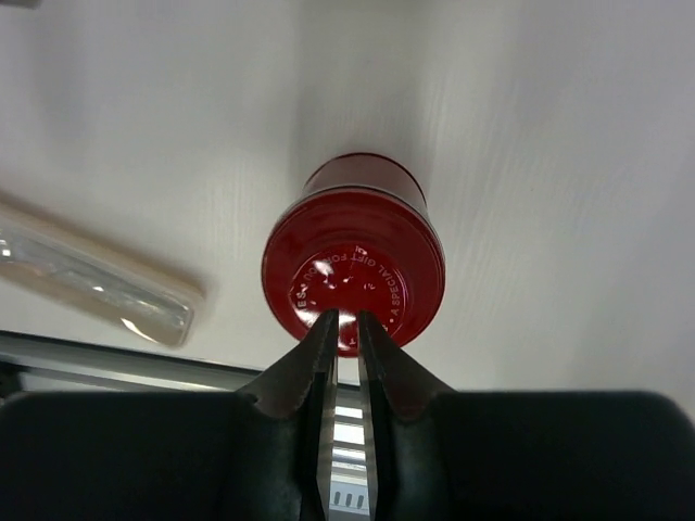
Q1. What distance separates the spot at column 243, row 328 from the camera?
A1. 330 millimetres.

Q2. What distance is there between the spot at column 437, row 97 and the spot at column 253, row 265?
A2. 167 millimetres.

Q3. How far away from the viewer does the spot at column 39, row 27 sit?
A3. 252 millimetres.

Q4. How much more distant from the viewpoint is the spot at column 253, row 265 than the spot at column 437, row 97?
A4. 55 millimetres.

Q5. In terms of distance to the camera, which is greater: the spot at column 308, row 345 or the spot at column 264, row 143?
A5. The spot at column 264, row 143.

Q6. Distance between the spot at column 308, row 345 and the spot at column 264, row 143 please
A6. 195 millimetres.

